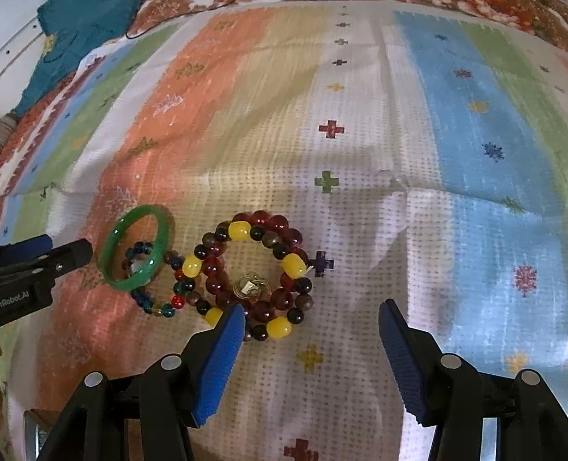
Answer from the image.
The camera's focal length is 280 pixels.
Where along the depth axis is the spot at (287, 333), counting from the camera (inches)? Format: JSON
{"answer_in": 6.1}
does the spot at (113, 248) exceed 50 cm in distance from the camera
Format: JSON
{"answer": false}
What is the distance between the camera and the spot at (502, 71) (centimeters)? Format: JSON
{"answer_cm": 24.1}
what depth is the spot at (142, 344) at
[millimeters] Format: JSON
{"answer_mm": 171}
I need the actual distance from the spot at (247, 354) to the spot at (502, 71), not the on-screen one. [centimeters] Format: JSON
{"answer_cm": 41.9}
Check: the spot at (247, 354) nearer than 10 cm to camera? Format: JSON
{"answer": false}
